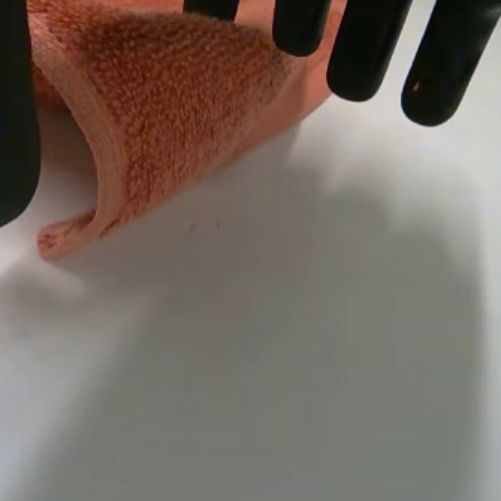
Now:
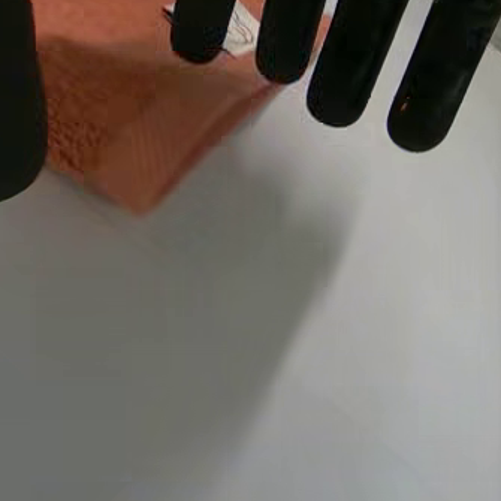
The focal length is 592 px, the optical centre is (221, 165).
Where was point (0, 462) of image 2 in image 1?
out of view
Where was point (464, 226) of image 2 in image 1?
out of view
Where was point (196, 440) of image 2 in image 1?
out of view
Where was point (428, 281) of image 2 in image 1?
out of view
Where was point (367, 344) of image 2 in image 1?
out of view
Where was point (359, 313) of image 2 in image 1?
out of view
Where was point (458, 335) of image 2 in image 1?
out of view
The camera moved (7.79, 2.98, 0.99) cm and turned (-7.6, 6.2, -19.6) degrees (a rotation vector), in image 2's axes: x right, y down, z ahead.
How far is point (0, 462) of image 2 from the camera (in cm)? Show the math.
Match in image 1: out of view, so can't triangulate
Depth ≈ 12.2 cm
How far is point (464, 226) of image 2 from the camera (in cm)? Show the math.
Match in image 1: out of view, so can't triangulate
Depth ≈ 28.3 cm
